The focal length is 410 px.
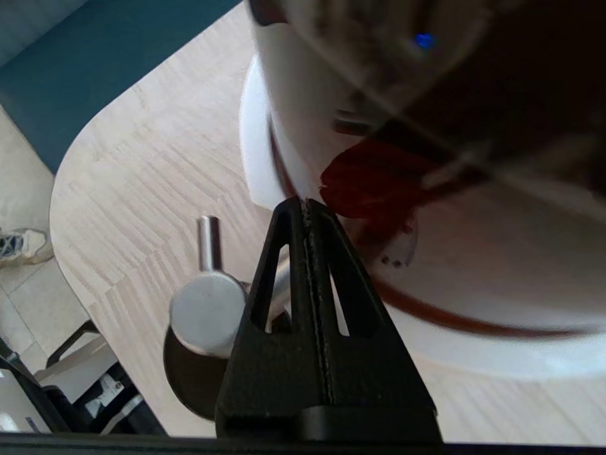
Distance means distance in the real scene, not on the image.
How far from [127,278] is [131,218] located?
63 millimetres

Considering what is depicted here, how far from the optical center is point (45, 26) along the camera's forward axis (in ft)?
3.087

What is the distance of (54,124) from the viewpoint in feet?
2.759

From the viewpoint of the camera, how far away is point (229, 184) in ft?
1.371

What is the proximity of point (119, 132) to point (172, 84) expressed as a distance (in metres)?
0.082

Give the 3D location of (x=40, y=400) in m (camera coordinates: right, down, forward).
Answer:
(-0.305, 0.202, 0.443)

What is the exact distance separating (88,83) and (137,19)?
0.197 metres

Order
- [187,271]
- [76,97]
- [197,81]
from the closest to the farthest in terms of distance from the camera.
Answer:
[187,271] → [197,81] → [76,97]

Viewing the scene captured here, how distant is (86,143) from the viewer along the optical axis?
44.6cm

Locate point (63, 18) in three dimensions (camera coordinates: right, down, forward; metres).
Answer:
(-0.595, -0.521, 0.955)

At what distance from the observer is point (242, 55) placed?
0.469 m

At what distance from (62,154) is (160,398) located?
0.669 m

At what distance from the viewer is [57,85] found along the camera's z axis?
0.877 m

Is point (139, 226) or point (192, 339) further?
point (139, 226)

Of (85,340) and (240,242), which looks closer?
(240,242)

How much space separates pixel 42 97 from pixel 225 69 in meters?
0.655

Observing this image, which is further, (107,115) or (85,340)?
(85,340)

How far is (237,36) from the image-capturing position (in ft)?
1.568

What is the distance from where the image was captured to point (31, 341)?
1.095 meters

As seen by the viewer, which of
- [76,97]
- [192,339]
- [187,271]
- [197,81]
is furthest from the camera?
[76,97]

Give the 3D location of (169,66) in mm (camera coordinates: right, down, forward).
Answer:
(-160, -193, 472)

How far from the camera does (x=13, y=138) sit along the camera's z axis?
1.304 m

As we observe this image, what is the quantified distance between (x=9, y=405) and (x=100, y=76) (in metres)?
0.733
